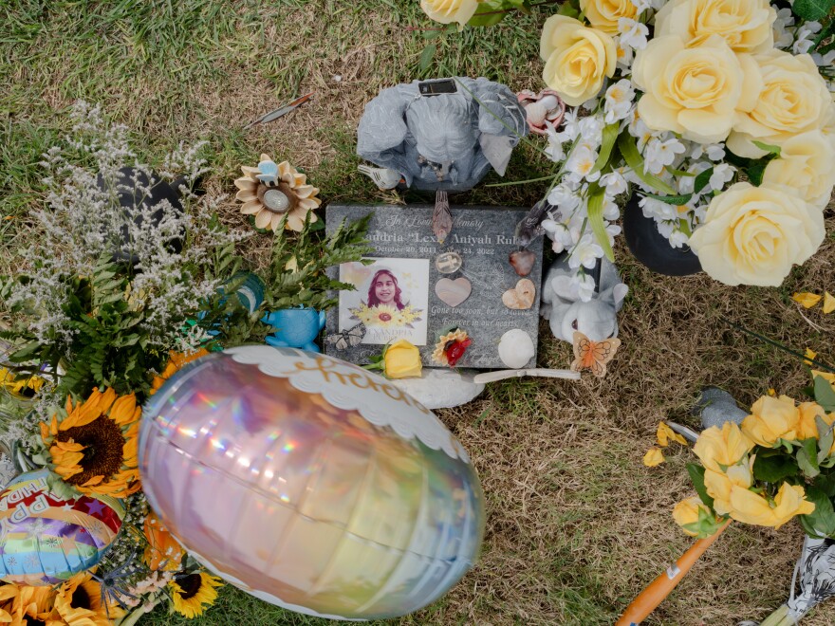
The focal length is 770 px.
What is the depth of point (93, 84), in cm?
121.0
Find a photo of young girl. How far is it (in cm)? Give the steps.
Pixel: (386, 299)
Edges: (340, 291), (426, 307)
Size in pixels = √((426 - 340)² + (307 - 291)²) = 87 px
Actual size ≈ 12.9 cm
Distance = focal length × actual size / size in pixels = 770 × 12.9 / 87 = 114.2 cm
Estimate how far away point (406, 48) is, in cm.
118.5
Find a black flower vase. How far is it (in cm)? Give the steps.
Pixel: (144, 200)
Edges: (135, 264), (152, 172)
Size in pixels = √((152 - 135)² + (264 - 172)²) = 94 px
Actual size ≈ 12.4 cm
Distance = focal length × actual size / size in pixels = 770 × 12.4 / 94 = 101.6 cm
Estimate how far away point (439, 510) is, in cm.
69.1
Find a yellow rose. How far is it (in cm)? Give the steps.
Pixel: (756, 234)
Edges: (692, 248), (823, 221)
Size in pixels = √((823 - 692)² + (248 - 221)²) = 134 px
Actual size ≈ 10.7 cm
Distance = focal length × actual size / size in pixels = 770 × 10.7 / 134 = 61.5 cm
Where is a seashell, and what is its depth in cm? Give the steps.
Pixel: (542, 109)
Edges: (519, 92), (561, 122)
Size in pixels = √((561 - 519)² + (122 - 92)²) = 52 px
Actual size ≈ 7.1 cm
Distance = focal length × actual size / size in pixels = 770 × 7.1 / 52 = 105.1 cm
